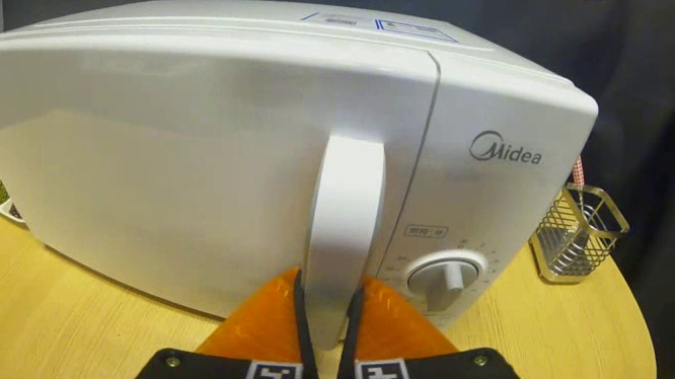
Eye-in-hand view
What's the depth to the spot at pixel <160, 355>? Reply in plain English.
The distance between the lens and the spot at pixel <160, 355> is 73 millimetres.

What's the camera depth reading for the spot at pixel <377, 106>? Reply in plain English.
The z-distance from the camera to the spot at pixel <377, 106> is 106 millimetres.

What's the depth of the spot at pixel <174, 76> in this frame? Reply in plain English.
The depth at the spot at pixel <174, 76> is 104 millimetres.

